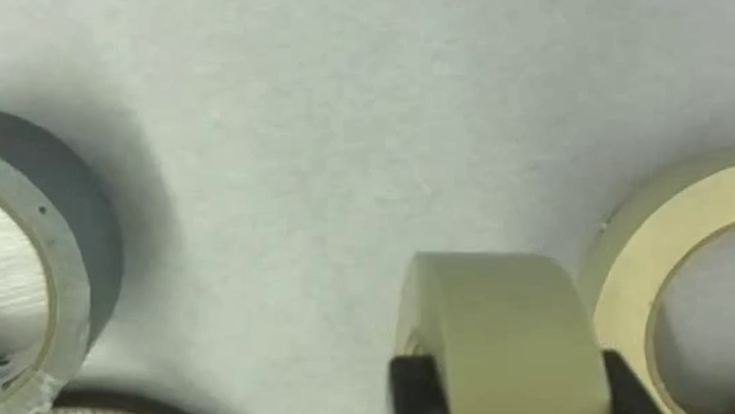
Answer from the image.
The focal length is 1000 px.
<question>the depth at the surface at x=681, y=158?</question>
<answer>Estimated at 34.2 cm.</answer>
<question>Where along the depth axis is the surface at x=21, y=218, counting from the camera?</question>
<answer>29.2 cm, roughly.</answer>
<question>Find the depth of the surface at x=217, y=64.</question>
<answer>That's 33.1 cm.</answer>
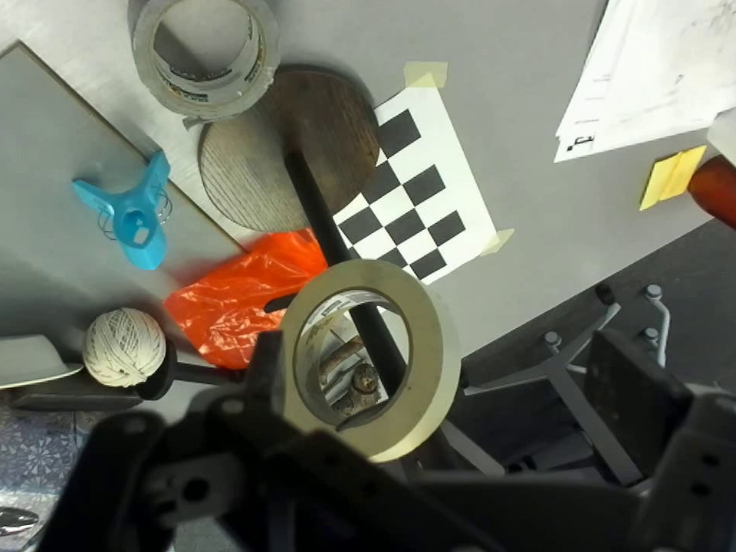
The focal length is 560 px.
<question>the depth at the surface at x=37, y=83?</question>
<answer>Estimated at 40.1 cm.</answer>
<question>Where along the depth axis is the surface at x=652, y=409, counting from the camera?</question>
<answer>13.2 cm, roughly.</answer>
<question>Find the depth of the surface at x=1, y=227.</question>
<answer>That's 46.9 cm.</answer>
